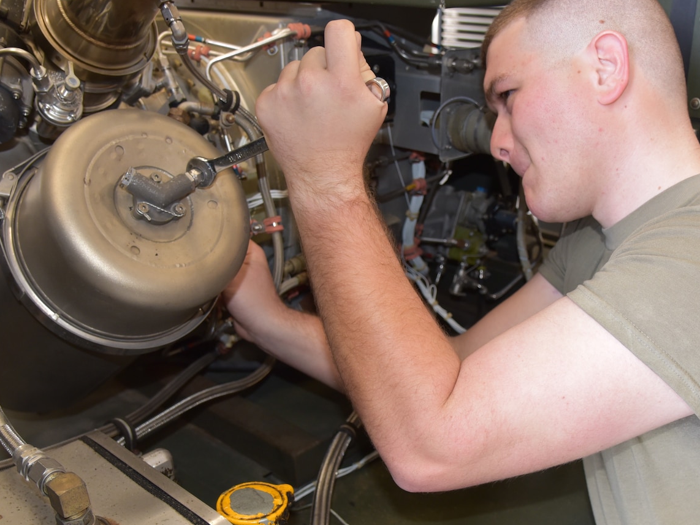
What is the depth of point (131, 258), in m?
0.836
